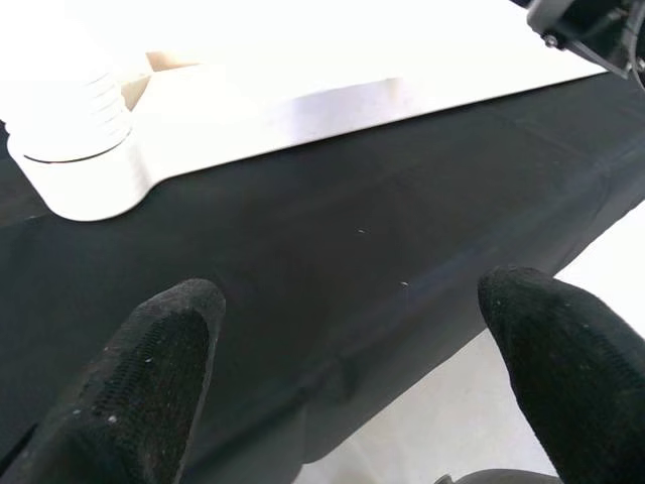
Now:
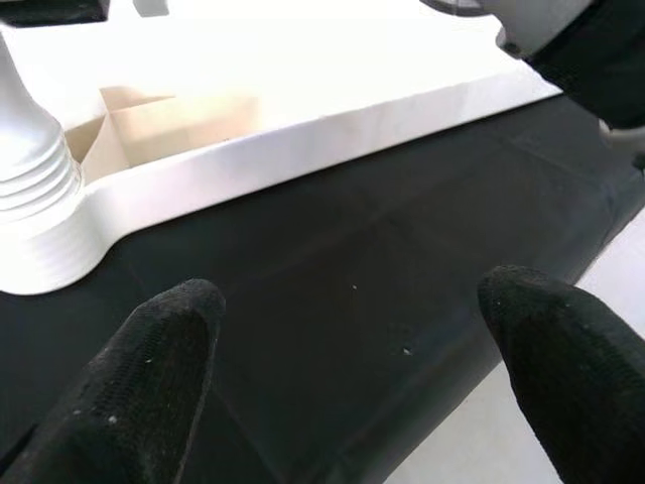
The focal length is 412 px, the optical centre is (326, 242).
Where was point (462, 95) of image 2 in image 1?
[469, 76]
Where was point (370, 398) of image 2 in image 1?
[369, 320]
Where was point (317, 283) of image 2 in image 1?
[328, 228]
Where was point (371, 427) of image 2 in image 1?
[369, 344]
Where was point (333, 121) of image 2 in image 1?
[348, 91]
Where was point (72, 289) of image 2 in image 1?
[116, 220]
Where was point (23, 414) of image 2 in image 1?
[81, 309]
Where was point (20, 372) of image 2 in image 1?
[77, 279]
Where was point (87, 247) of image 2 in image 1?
[132, 185]
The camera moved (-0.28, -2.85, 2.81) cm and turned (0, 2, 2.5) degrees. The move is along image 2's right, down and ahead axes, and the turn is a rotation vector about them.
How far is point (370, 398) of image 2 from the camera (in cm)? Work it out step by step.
Match in image 1: (369, 320)
Lens distortion: small
With the camera's turn undone = (369, 320) rotated by (0, -2, -2.5) degrees = (358, 318)
Disparity in y = 318 - 398 = -80 px
Pixels from centre = 318 - 242 = 76 px
Depth = (focal length * move down - pixels from centre * move ahead) / disparity = (412 * (-2.85) - 76 * 2.81) / (-80) = (-1174.2 - 213.56) / (-80) = -1387.76 / (-80) = 17.3 cm
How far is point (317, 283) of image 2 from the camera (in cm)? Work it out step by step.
Match in image 1: (328, 228)
Lens distortion: small
With the camera's turn undone = (328, 228) rotated by (0, -2, -2.5) degrees = (313, 228)
Disparity in y = 228 - 283 = -55 px
Pixels from centre = 228 - 242 = -14 px
Depth = (focal length * move down - pixels from centre * move ahead) / disparity = (412 * (-2.85) - (-14) * 2.81) / (-55) = (-1174.2 - (-39.34)) / (-55) = -1134.86 / (-55) = 20.6 cm
